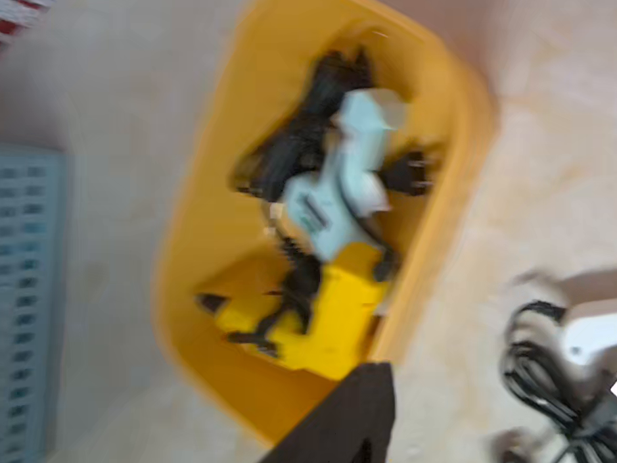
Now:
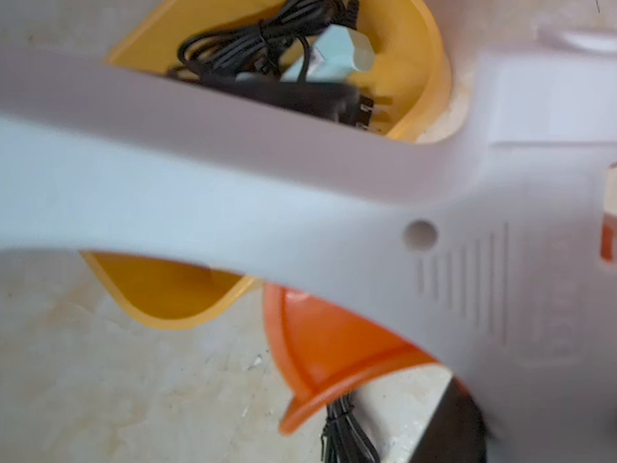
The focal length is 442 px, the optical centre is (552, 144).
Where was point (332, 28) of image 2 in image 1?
[351, 96]
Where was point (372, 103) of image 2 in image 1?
[421, 155]
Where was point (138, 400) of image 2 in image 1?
out of view
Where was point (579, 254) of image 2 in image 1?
moved
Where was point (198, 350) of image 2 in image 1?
hidden
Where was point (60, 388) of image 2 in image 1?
out of view
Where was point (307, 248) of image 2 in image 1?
moved
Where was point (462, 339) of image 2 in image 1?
moved
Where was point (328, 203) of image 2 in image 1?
moved
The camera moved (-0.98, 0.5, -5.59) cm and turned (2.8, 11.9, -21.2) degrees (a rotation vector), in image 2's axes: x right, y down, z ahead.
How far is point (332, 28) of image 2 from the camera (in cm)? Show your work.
Same point in image 1: (351, 96)
Lens distortion: small, but non-square pixels can throw off triangulation
Depth ≈ 30.0 cm
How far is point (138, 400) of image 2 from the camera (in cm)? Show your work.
Same point in image 1: out of view, so can't triangulate
Depth ≈ 31.9 cm
